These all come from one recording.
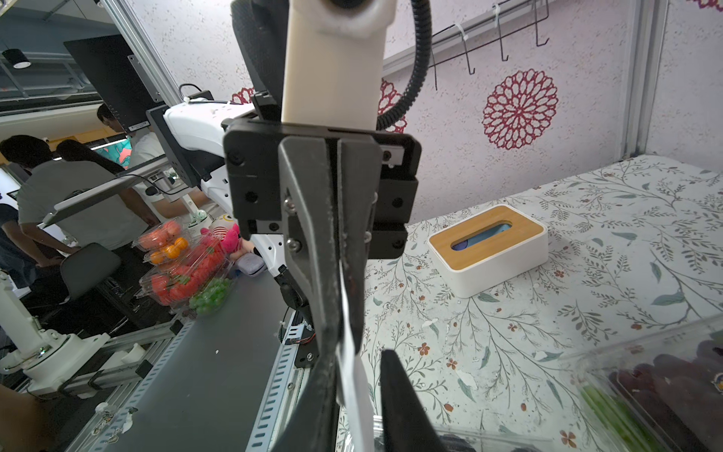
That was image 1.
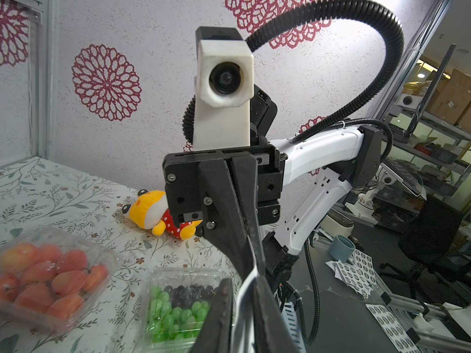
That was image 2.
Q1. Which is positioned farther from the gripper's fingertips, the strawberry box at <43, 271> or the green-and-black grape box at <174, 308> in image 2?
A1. the strawberry box

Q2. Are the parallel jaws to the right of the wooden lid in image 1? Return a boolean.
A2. false

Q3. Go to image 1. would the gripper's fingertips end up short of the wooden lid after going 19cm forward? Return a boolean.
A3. true

